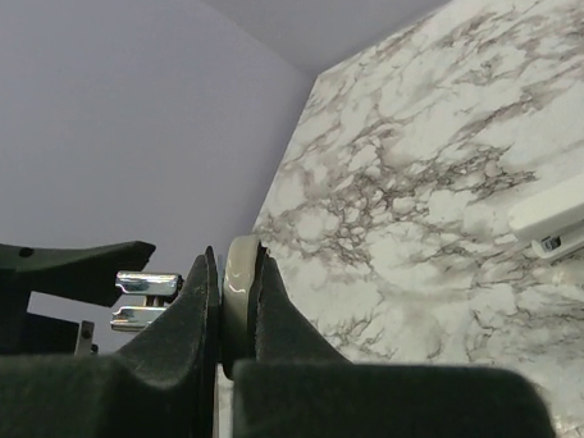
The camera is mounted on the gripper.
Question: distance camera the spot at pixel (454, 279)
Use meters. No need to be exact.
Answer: about 0.48m

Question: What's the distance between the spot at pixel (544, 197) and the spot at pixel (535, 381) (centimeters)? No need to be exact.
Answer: about 13cm

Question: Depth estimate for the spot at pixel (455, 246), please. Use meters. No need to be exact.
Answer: about 0.50m

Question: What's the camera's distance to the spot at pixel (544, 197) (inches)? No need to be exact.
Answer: about 15in

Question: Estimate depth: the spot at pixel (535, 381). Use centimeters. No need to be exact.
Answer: about 37cm

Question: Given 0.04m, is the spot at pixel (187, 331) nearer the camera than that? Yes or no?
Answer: no

